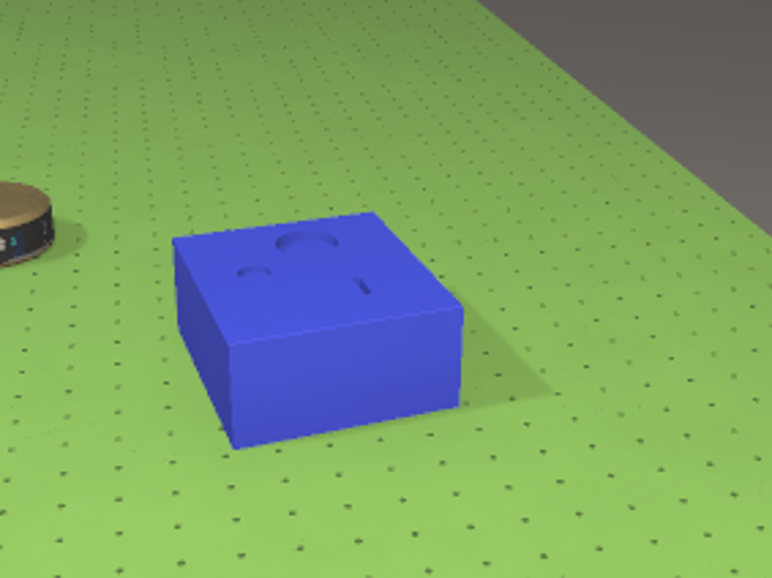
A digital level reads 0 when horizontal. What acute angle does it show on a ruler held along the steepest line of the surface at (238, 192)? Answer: 0 deg
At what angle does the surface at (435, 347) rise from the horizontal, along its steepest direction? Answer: 90 deg
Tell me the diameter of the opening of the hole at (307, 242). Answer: 3.7 cm
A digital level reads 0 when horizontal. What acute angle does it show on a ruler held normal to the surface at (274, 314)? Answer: 90 deg
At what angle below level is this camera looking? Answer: 26 deg
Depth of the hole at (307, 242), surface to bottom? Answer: 0.6 cm
